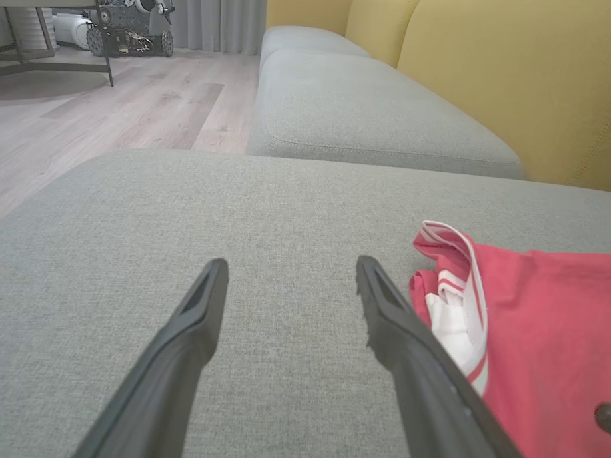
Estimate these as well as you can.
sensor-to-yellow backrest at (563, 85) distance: 0.66 m.
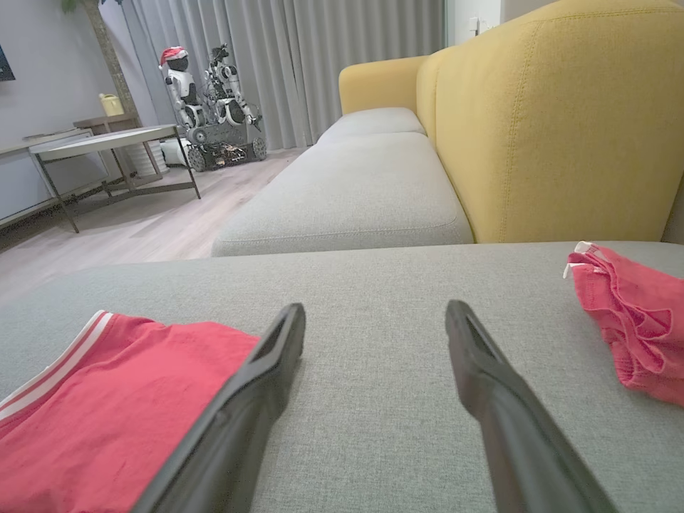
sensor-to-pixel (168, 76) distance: 3.49 m.
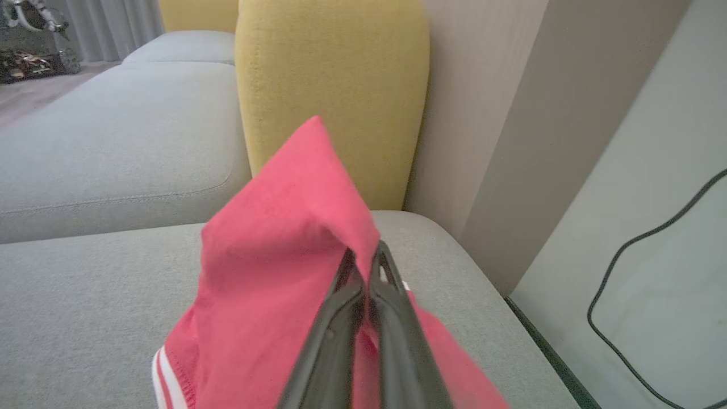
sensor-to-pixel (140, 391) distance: 0.21 m.
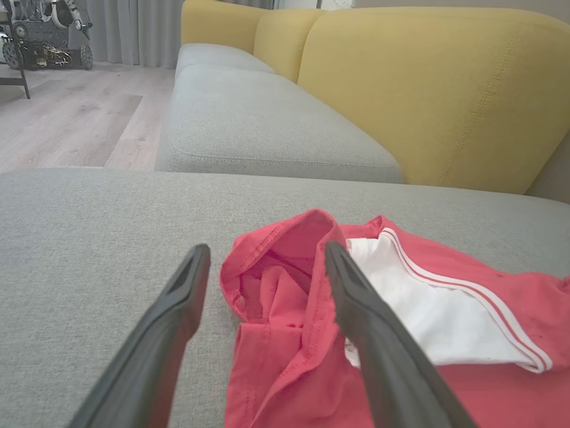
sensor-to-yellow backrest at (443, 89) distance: 0.67 m.
